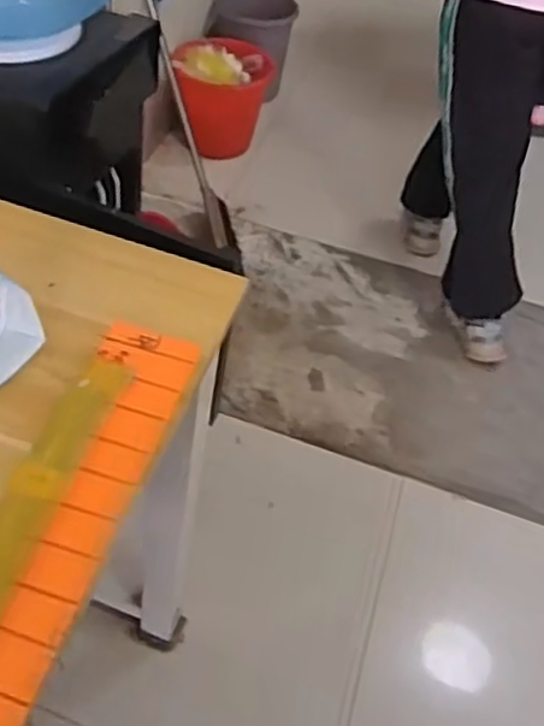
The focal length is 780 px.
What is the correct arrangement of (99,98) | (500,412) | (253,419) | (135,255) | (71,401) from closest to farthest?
(71,401)
(135,255)
(99,98)
(253,419)
(500,412)

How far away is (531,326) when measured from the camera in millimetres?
1706

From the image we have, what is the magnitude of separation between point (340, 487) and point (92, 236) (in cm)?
86.6

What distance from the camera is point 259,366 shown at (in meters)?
1.674

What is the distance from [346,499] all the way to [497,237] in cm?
61.9

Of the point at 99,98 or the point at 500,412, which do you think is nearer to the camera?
the point at 99,98

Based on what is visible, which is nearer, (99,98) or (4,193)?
(4,193)

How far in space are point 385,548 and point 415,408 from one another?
1.266 ft

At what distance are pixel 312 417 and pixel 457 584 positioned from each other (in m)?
0.396

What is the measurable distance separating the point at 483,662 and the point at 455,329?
2.328 feet

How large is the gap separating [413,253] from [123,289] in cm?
131.9

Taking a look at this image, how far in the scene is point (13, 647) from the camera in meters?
0.496

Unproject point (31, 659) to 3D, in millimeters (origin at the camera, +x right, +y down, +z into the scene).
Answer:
(-150, 183, 497)

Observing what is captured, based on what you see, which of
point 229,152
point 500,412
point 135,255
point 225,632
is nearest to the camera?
point 135,255

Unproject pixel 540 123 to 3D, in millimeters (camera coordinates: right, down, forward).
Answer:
(837, -749, 2420)

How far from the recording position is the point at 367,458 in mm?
1533

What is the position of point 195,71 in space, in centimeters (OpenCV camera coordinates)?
(-20.7, -79.5, 203.5)

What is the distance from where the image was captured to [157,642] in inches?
49.70

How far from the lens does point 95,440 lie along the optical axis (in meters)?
0.596

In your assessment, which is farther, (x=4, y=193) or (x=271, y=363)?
(x=271, y=363)

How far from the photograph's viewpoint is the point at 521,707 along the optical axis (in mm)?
1320

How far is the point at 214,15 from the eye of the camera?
2.303 meters

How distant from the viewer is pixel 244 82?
6.814 ft
